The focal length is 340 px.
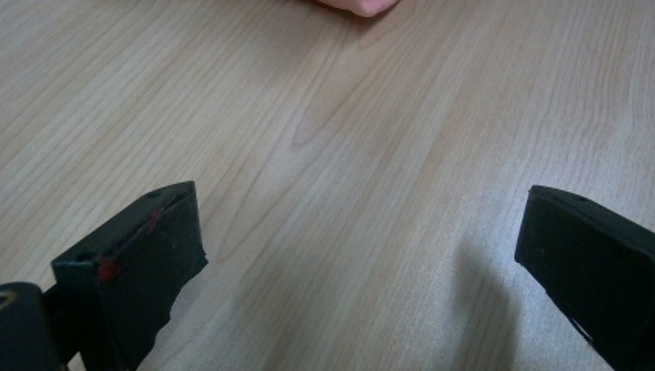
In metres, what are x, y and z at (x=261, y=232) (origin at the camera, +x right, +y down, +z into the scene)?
(-0.023, 0.016, 0.118)

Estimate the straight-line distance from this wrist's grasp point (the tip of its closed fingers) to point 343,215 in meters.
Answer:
0.007

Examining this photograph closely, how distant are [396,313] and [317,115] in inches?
3.20

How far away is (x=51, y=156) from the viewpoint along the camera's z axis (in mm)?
141

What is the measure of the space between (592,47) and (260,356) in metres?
0.180

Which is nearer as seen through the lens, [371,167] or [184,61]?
[371,167]

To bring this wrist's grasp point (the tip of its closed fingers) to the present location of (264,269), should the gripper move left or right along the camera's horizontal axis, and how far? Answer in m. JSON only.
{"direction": "left", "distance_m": 0.031}

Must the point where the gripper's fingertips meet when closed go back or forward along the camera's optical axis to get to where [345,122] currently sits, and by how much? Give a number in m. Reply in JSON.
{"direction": "forward", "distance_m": 0.023}

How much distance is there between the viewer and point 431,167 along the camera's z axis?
124 millimetres

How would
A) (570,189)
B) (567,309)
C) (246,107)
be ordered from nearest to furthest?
(567,309), (570,189), (246,107)

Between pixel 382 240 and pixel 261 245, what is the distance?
41 mm

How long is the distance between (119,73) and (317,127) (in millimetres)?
103

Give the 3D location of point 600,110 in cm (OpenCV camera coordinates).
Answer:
(10.6, -2.9, 12.9)

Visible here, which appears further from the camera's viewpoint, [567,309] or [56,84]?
[56,84]

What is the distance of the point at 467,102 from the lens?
0.136 meters

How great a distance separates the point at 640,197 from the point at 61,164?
0.720ft

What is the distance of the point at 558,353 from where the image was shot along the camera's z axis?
0.095m

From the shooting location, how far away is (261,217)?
121 mm

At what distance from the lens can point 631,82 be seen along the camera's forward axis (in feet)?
0.439

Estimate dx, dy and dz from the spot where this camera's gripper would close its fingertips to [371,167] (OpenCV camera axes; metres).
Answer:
(0.007, -0.014, 0.013)

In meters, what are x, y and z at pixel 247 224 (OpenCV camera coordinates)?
(-0.028, 0.014, 0.120)

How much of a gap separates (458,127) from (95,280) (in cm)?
12.3

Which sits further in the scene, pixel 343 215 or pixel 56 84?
pixel 56 84

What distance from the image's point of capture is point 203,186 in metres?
0.128

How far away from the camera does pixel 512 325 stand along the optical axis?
0.326ft

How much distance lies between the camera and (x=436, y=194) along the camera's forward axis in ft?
0.392

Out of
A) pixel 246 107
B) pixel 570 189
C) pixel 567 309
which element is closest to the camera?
pixel 567 309
